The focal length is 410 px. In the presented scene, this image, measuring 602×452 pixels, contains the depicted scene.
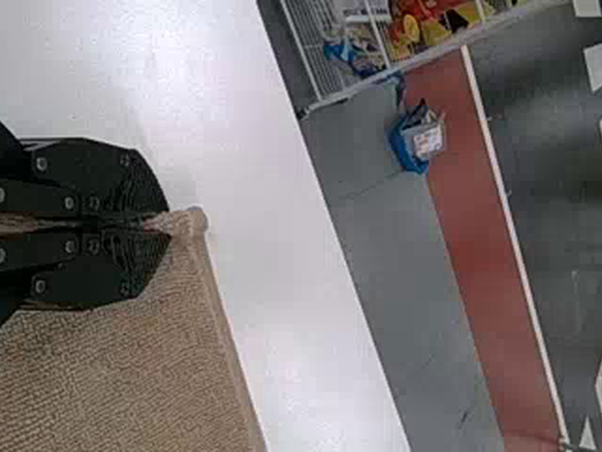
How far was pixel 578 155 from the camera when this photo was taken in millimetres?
4211

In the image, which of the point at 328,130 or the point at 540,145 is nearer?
the point at 328,130

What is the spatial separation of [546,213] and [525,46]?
1.442m

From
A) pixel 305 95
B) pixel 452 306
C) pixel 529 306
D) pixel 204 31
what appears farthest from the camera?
pixel 529 306

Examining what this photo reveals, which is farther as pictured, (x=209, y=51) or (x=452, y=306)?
(x=452, y=306)

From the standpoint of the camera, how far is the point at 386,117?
182.3 centimetres

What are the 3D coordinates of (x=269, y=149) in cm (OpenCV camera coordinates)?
(-2.0, -4.9, 26.0)

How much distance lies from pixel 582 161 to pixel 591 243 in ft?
2.888

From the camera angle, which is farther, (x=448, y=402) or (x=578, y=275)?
(x=578, y=275)

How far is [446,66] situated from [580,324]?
2.673 m

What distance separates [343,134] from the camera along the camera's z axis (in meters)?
1.604

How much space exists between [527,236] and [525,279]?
0.325 metres

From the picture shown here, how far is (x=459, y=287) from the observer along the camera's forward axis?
212.8 centimetres

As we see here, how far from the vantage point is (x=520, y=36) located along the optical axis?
10.984 ft

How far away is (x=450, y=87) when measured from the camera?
2335 millimetres

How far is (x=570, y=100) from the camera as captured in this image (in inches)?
166.79

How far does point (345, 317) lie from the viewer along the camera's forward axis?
0.290 meters

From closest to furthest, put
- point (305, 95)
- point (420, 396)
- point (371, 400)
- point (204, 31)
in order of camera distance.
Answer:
point (204, 31)
point (371, 400)
point (305, 95)
point (420, 396)

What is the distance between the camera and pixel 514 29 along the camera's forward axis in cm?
327.2

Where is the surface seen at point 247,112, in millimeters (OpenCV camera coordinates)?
(-33, -70, 250)

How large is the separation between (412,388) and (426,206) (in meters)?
0.840

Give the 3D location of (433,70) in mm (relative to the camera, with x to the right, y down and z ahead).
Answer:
(725, -850, 2214)

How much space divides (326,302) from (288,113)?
13.0 cm
